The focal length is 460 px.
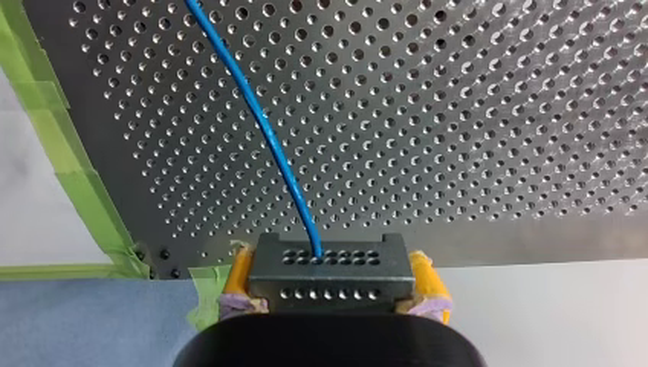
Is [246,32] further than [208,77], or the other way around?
[208,77]

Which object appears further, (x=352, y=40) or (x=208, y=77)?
(x=208, y=77)

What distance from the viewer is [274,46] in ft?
1.114

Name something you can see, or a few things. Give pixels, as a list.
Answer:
- black connector (329, 271)
- cable (260, 115)

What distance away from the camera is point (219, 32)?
13.24 inches

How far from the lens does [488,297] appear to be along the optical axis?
573 mm

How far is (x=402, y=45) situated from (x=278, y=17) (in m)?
0.090

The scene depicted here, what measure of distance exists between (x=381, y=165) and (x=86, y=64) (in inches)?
9.83

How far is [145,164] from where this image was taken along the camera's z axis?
41.8 centimetres

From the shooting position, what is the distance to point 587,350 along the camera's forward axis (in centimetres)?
64.6

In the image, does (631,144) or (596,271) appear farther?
(596,271)

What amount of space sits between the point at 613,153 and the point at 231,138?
31.3cm

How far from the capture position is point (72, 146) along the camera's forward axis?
1.348ft

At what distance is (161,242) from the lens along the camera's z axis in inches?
18.87

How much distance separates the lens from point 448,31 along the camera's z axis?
0.322 m

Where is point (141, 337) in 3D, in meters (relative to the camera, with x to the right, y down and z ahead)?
(-0.256, 0.196, 0.642)

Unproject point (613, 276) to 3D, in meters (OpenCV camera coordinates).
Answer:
(0.323, 0.089, 0.518)

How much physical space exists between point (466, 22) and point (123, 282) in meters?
0.546
